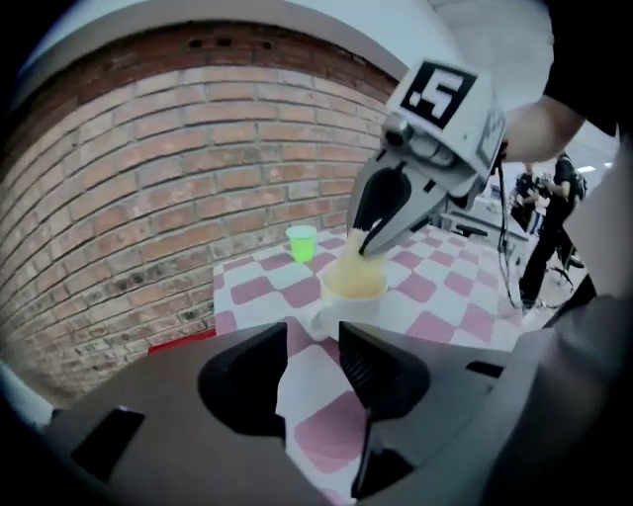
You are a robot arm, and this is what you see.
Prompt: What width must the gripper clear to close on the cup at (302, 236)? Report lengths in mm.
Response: Somewhere near 60 mm.

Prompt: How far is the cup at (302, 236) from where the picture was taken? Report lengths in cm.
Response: It's roughly 37.3 cm from the lens.

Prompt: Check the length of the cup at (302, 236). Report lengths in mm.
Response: Probably 96 mm.

